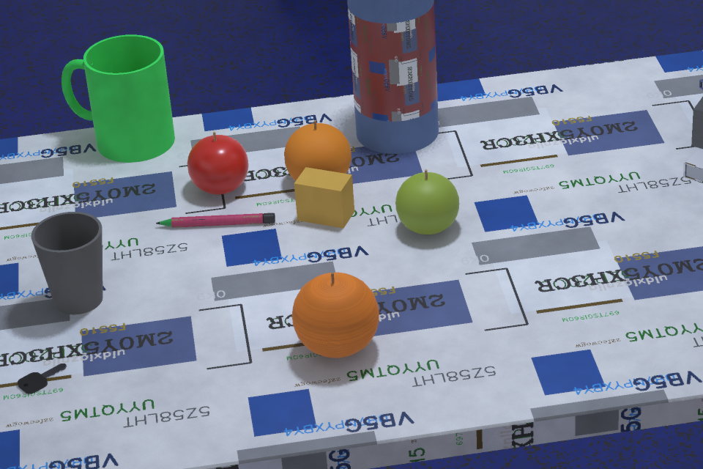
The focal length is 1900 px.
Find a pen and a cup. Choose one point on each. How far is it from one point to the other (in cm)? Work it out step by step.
Pen: pixel (219, 220), depth ≈ 189.1 cm
Cup: pixel (71, 259), depth ≈ 174.3 cm
Offset across the image ≈ 13.1 cm
Depth offset = 189.1 − 174.3 = 14.8 cm
Straight-line distance = √(offset across the image² + depth offset²) = √(13.1² + 14.8²) = 19.8 cm
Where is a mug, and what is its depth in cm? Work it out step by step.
Pixel: (125, 97)
Edge pixels: (108, 38), (125, 162)
Size in pixels = √((125 − 108)² + (162 − 38)²) = 125 px
True size ≈ 13.2 cm
Distance from the camera = focal length × true size / size in pixels = 1900 × 13.2 / 125 = 200.6 cm
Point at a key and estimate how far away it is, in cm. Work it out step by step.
Pixel: (38, 379)
Edge pixels: (20, 388), (66, 365)
Size in pixels = √((66 − 20)² + (388 − 365)²) = 51 px
True size ≈ 4.7 cm
Distance from the camera = focal length × true size / size in pixels = 1900 × 4.7 / 51 = 175.1 cm
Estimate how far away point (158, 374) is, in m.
1.709
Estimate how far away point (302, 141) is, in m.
1.908
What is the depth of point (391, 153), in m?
1.987
